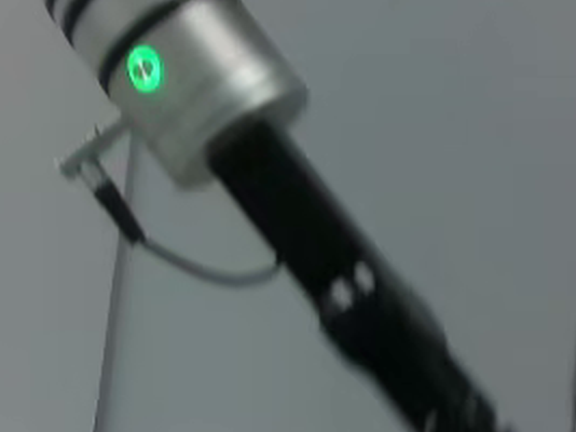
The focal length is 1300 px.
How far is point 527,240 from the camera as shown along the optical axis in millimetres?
728

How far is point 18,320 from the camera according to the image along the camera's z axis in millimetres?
826

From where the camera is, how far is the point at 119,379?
2.888 ft

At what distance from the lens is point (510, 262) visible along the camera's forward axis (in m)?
0.731

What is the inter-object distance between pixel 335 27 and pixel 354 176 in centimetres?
9.2

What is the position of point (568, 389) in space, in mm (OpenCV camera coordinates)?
(149, 93, 708)

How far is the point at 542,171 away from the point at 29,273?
325 mm

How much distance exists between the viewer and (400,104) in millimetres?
773

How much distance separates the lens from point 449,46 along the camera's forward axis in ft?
2.503

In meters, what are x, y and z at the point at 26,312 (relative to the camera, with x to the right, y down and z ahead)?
(-0.168, 0.062, 0.830)

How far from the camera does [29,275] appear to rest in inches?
32.65

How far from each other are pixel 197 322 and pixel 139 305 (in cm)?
5.3

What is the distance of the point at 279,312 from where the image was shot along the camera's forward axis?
805mm

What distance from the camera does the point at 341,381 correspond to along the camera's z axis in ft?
2.541

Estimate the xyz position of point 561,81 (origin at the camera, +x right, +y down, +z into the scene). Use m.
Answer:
(0.147, -0.072, 0.731)
